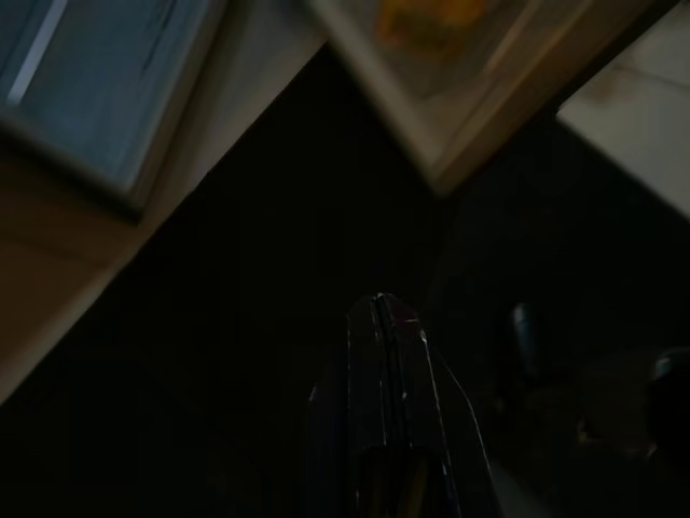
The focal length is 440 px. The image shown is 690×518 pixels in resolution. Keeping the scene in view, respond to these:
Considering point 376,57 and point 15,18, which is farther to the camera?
point 376,57

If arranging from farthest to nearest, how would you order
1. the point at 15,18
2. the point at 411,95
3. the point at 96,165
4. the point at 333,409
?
1. the point at 411,95
2. the point at 96,165
3. the point at 15,18
4. the point at 333,409

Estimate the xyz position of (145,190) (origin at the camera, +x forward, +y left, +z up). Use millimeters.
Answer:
(627, 297, 95)

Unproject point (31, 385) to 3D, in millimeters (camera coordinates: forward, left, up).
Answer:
(623, 460, -186)

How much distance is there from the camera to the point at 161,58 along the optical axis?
559mm

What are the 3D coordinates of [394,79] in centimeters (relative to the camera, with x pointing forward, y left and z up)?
(65.1, -6.5, 26.4)

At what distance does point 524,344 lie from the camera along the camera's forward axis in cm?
64.4

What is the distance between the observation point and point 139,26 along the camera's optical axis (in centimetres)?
50.1

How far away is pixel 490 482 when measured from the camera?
0.200 ft

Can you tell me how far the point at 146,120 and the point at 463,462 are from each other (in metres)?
0.627

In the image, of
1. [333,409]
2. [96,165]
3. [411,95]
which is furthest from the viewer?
[411,95]

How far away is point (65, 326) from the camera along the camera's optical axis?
2.077 feet

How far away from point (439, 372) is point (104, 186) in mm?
552

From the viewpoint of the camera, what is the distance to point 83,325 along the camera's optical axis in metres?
0.635

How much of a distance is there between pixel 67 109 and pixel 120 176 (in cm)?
14.2

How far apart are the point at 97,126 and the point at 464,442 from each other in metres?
0.549

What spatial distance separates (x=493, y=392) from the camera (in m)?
0.651

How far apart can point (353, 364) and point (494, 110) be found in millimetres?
458

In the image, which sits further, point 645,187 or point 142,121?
point 645,187

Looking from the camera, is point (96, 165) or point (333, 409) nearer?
point (333, 409)

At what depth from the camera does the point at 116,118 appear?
0.517 m

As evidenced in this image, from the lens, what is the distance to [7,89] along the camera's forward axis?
14.27 inches
